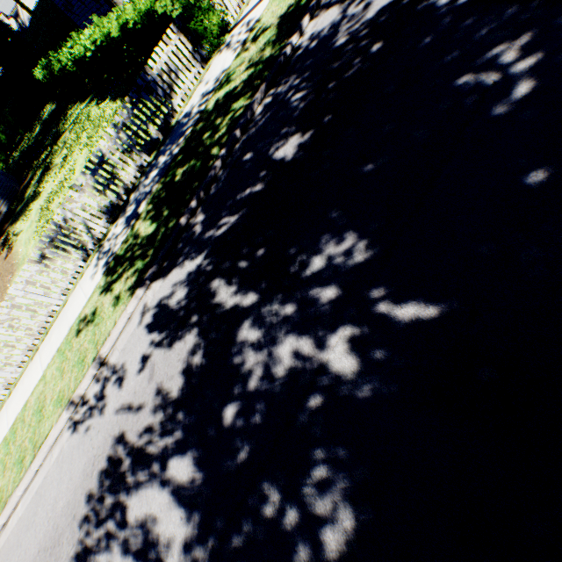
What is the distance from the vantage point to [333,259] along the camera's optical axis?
3.82m

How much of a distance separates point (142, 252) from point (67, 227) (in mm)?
2933

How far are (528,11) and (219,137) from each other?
5400 millimetres

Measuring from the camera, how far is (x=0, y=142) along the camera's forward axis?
29.2 metres

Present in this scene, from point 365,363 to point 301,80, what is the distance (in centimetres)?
558

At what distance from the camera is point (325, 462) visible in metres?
3.02

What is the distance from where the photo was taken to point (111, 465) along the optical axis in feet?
16.0

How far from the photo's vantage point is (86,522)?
15.5 ft

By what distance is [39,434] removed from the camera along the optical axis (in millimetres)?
6426

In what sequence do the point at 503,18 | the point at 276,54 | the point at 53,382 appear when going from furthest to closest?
1. the point at 53,382
2. the point at 276,54
3. the point at 503,18

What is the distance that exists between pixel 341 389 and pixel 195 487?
8.18 ft

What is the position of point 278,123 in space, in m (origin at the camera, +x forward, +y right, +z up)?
(5.58, -0.04, 3.13)

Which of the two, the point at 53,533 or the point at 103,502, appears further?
the point at 53,533

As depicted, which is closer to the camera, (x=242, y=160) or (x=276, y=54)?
(x=242, y=160)

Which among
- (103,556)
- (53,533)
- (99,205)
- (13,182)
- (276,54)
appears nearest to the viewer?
(103,556)

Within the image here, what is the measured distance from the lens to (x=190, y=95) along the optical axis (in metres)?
8.28

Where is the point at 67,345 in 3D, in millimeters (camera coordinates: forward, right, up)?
(7168, -5454, -1646)

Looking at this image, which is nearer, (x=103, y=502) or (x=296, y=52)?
(x=103, y=502)

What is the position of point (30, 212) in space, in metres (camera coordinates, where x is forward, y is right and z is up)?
(15.46, -13.79, 3.79)

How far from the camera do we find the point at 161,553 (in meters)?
3.75

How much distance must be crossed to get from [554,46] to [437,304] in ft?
10.6

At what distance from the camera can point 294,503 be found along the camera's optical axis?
10.0ft

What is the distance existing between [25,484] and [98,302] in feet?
13.4
